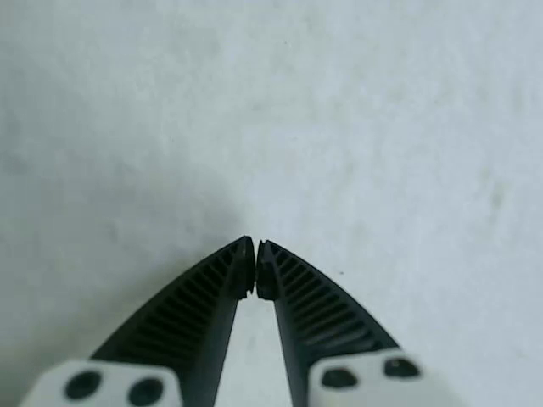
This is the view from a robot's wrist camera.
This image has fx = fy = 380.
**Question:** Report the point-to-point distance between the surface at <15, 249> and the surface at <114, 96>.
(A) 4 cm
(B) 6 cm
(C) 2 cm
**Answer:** (B)

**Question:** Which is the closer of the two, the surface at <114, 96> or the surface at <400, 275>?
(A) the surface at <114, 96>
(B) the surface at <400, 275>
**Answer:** (A)

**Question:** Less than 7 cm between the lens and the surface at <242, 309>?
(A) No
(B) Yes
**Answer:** (A)

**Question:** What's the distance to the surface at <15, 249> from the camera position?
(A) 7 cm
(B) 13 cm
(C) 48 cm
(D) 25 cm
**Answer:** (B)

